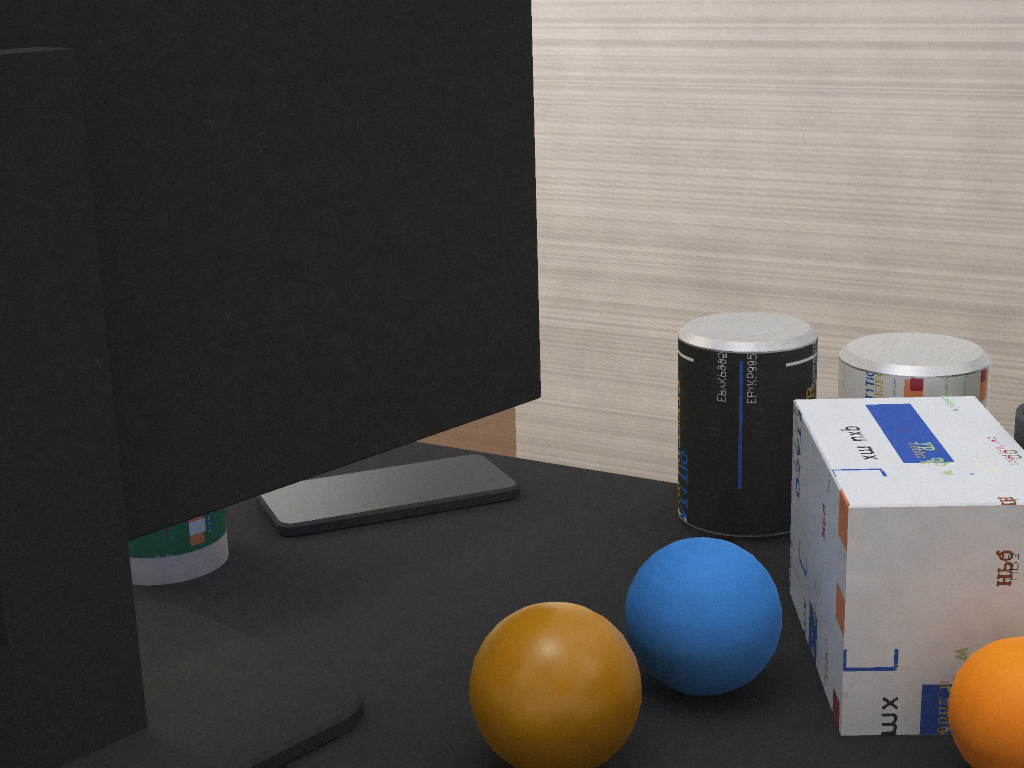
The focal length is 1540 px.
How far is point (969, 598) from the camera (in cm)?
60.3
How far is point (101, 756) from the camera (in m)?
0.604
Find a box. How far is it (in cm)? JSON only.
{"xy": [903, 551], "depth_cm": 59.8}
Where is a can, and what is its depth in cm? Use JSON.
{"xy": [740, 421], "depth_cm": 80.2}
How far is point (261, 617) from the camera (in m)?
0.748
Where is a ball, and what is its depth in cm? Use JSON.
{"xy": [555, 687], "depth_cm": 56.4}
